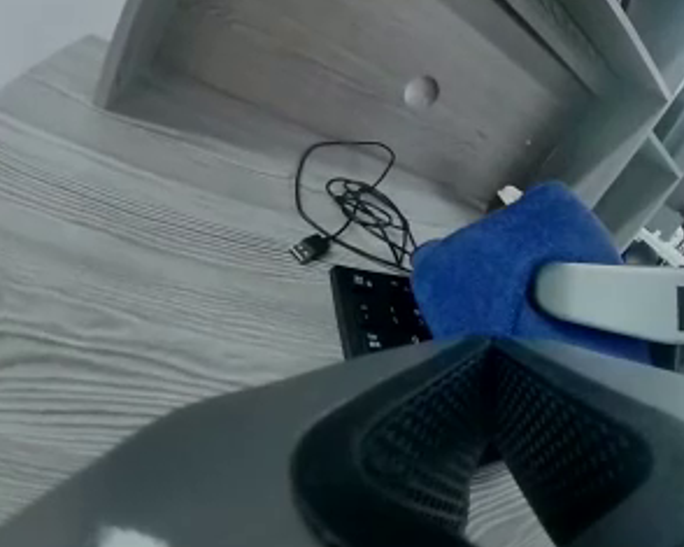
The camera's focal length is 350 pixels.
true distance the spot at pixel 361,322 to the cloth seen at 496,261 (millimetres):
85
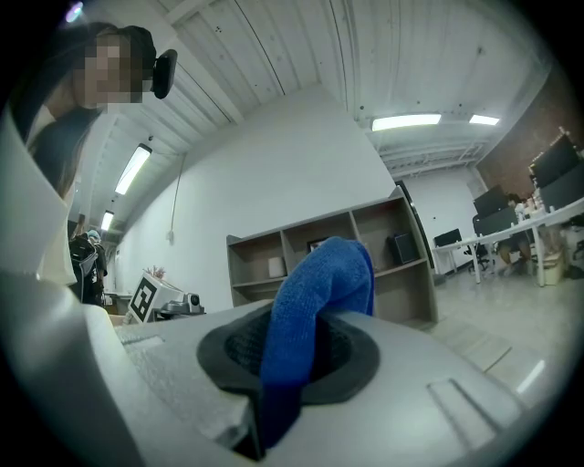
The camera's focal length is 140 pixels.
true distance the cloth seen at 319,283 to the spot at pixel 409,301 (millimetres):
737
